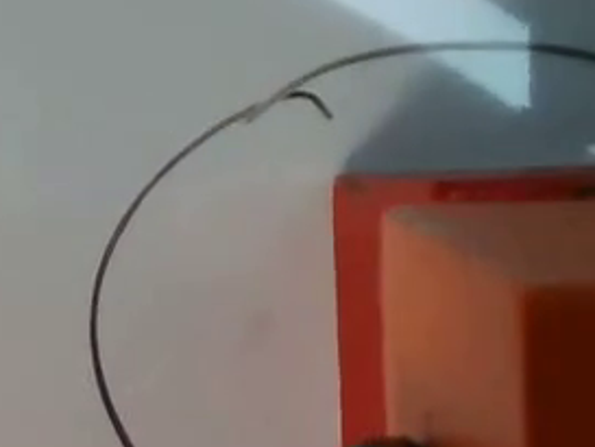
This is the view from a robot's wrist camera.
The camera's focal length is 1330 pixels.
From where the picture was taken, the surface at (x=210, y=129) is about 211 mm away.
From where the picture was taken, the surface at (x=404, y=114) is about 216 mm away.
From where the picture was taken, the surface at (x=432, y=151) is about 217 mm away.
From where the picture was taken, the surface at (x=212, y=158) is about 211 mm away.
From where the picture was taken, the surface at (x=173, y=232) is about 210 mm away.
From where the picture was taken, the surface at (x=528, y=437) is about 93 mm away.
